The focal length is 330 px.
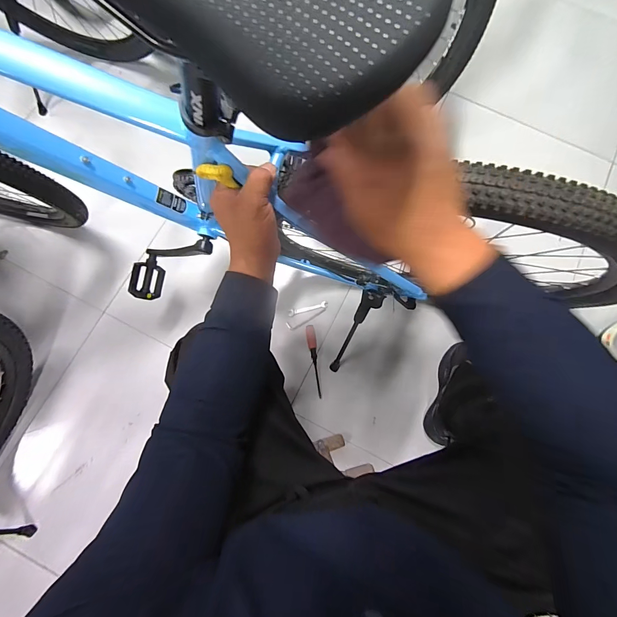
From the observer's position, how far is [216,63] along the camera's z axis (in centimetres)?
17.6

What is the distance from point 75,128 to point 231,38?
1.294 meters

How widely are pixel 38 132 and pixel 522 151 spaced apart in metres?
1.265

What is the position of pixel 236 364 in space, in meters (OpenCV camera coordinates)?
(-0.088, 0.067, 0.401)

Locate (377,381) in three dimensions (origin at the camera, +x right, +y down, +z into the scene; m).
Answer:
(0.194, 0.206, 0.936)

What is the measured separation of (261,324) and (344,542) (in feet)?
0.801

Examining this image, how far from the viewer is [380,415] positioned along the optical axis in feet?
3.006

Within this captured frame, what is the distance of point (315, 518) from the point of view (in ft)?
1.141

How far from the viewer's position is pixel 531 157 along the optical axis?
3.541 feet

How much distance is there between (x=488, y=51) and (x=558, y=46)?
0.781 feet

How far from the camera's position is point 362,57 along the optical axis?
0.501 ft

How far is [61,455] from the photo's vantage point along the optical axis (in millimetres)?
868

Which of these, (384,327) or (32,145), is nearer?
(32,145)

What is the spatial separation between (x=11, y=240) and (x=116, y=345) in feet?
1.530

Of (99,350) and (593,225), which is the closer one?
(593,225)

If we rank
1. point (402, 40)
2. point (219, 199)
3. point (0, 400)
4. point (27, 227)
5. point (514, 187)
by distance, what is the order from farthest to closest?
point (27, 227) > point (0, 400) > point (219, 199) > point (514, 187) > point (402, 40)

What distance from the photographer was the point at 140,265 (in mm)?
773

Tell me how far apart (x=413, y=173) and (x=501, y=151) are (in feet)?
3.644

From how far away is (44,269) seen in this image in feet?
3.148

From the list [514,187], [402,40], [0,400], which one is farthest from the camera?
[0,400]

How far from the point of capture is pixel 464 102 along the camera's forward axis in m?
1.076

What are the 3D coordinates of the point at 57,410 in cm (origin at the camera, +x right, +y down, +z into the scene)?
(-67.6, 27.4, 89.1)

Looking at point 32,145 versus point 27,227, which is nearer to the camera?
point 32,145
